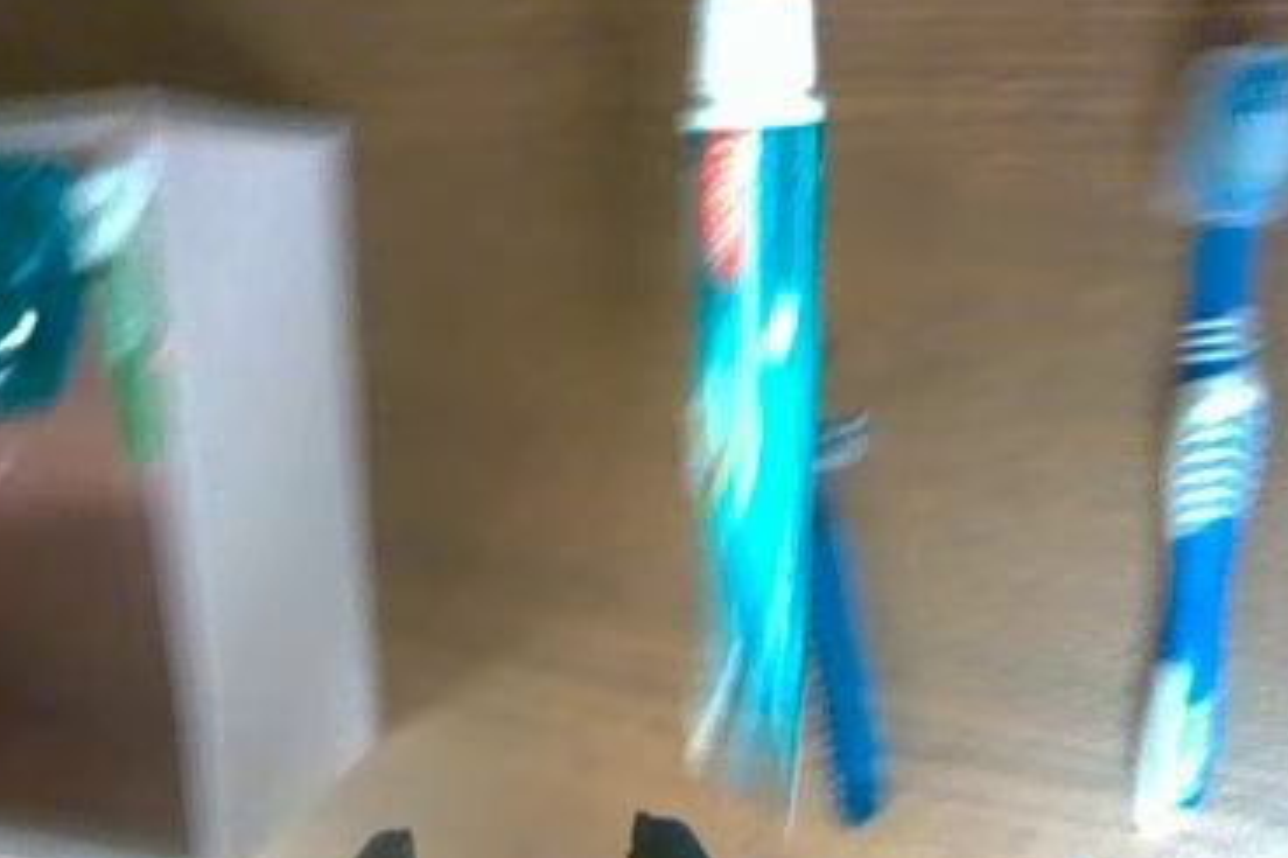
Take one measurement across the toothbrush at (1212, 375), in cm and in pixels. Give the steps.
Physical span ≈ 19.1 cm
Edges: (1141, 831), (1264, 46)
Span in the image = √((1264 - 1141)² + (831 - 46)²) = 795 px
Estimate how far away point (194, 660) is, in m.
0.275
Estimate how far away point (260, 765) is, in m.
0.304
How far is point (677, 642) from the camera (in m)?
0.326
